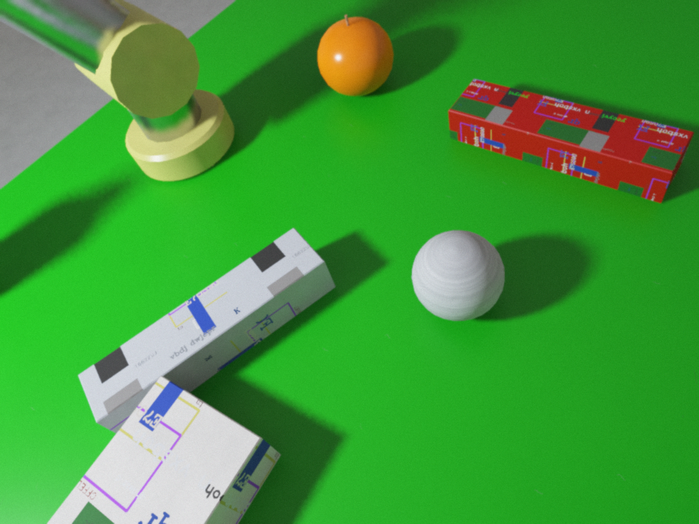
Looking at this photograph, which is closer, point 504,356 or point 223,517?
point 223,517

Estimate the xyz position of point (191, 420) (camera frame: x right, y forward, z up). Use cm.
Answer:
(-10.1, 34.0, -10.1)

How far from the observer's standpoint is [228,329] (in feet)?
1.238

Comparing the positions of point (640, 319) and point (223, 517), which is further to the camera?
point (640, 319)

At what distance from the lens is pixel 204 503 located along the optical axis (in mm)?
309

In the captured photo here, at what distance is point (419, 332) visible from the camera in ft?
1.264

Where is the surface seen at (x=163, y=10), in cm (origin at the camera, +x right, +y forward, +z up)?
(-83.3, 239.1, 112.7)

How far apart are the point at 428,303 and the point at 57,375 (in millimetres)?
305

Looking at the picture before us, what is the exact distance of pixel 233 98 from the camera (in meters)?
0.596

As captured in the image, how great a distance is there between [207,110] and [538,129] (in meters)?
0.315

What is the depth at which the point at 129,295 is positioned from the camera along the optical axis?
463mm

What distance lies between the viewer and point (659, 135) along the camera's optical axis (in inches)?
15.70

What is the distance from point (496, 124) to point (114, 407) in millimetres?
361

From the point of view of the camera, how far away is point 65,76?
7.341ft

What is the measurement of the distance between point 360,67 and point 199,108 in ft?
0.540

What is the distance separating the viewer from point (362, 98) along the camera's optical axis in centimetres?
54.9

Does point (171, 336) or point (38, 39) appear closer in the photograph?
point (171, 336)
